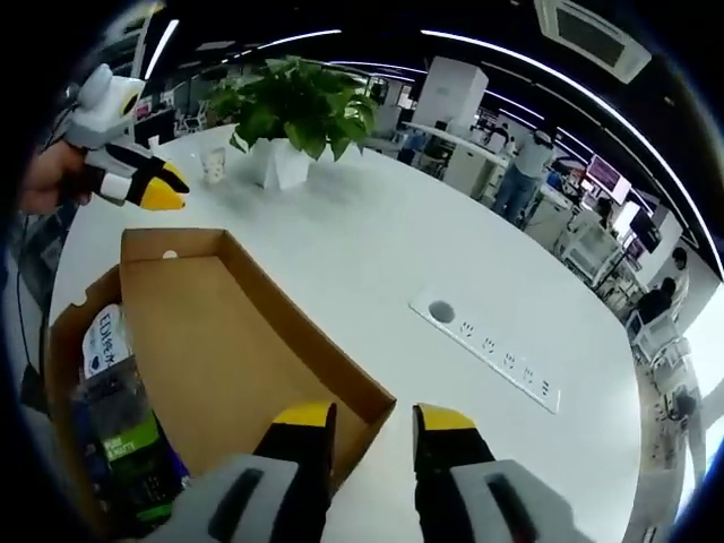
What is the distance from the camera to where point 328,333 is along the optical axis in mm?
274

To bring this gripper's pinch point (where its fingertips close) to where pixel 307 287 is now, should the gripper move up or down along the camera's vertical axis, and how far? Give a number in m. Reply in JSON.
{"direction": "up", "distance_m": 0.062}

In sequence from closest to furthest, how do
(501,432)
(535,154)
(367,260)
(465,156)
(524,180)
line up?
(501,432), (367,260), (535,154), (524,180), (465,156)

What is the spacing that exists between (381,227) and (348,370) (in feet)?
1.063

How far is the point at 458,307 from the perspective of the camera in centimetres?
35.6

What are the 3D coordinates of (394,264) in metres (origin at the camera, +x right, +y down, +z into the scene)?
(0.034, -0.047, 0.387)

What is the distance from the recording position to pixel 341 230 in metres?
0.419

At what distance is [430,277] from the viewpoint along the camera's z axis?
38.7cm

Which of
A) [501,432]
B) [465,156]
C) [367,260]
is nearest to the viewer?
[501,432]

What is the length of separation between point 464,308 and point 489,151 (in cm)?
504.2

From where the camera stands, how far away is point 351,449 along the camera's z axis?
16.1 centimetres

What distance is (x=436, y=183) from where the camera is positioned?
76.4 centimetres

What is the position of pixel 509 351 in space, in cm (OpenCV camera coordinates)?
(21.0, 9.0, 31.7)

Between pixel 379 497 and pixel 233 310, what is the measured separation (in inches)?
9.38

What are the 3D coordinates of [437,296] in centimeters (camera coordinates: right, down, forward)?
(9.8, 0.7, 35.8)

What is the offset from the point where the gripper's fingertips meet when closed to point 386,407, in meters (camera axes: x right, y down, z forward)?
(0.000, 0.043, 0.058)

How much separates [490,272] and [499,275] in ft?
0.078

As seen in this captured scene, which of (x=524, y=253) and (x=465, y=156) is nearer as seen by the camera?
(x=524, y=253)

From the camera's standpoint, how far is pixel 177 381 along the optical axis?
12.6cm

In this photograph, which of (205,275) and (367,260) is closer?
(205,275)

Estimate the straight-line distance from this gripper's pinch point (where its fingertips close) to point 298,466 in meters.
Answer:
0.078

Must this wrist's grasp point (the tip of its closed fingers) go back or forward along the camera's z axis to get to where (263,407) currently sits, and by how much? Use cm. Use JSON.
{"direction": "forward", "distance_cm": 3.2}

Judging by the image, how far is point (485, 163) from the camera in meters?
2.320

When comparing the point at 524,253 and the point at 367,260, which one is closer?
the point at 367,260

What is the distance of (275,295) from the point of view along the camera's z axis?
9.06 inches

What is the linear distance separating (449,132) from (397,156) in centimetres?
160.6

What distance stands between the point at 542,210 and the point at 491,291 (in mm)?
2674
